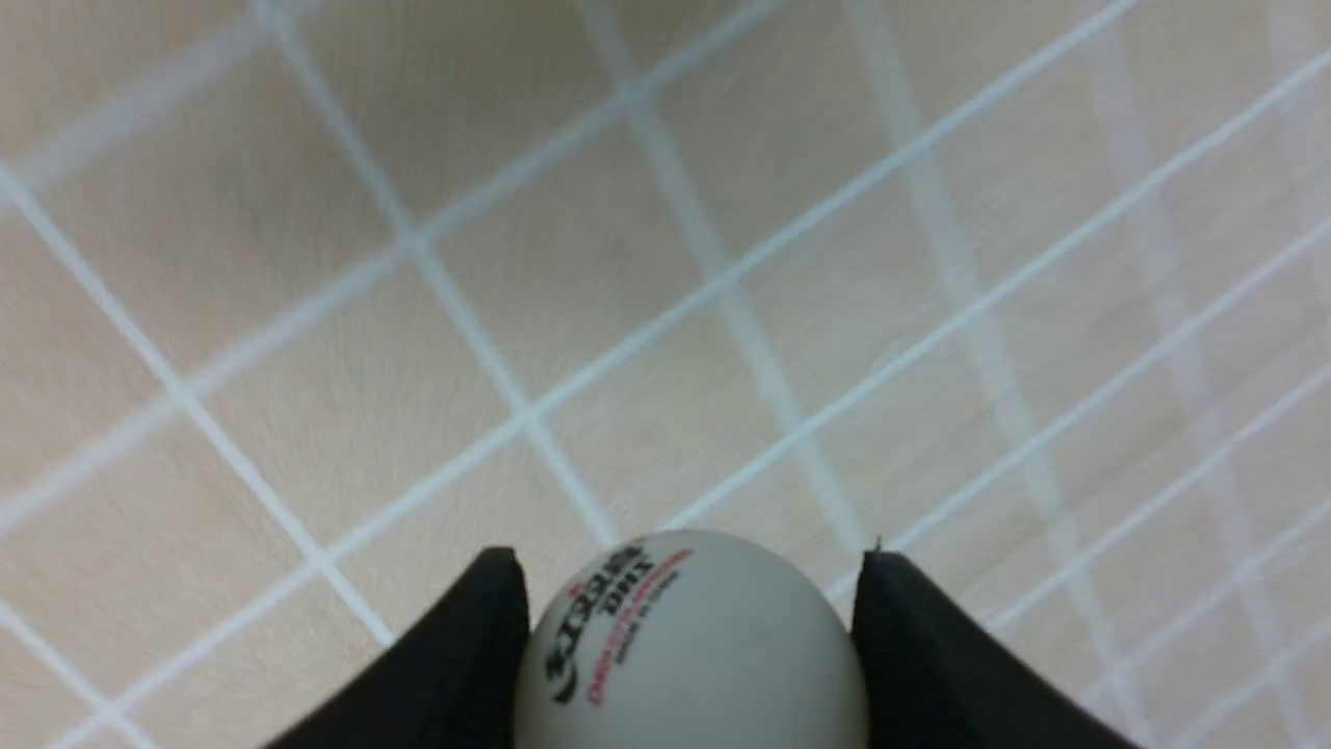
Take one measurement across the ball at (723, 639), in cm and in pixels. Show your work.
Physical size ≈ 3.5 cm
Opposite edges: (530, 639), (850, 639)
Size in the image = 850 - 530 = 320 px
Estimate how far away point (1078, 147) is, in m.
0.217
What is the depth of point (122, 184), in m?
0.159
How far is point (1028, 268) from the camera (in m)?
0.221
